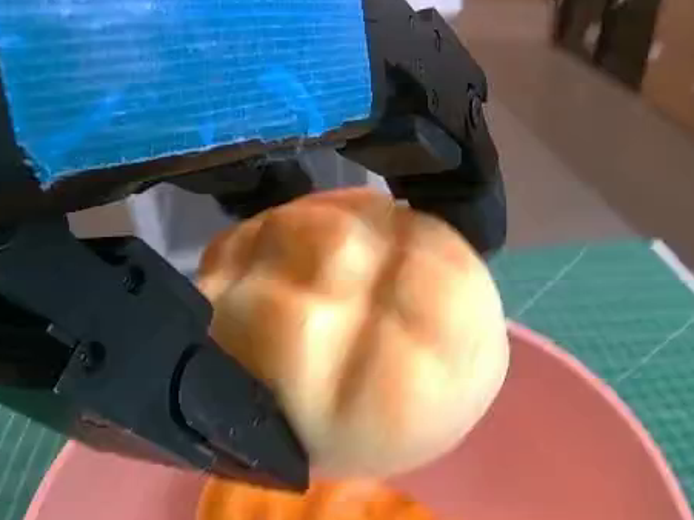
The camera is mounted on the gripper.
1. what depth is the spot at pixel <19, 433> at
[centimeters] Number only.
32.7
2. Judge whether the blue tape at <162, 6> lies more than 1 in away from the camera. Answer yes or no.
yes
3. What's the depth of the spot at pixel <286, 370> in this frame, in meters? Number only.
0.103
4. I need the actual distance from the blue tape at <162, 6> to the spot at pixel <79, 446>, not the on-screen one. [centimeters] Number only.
17.1
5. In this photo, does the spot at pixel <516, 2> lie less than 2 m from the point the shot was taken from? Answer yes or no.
no
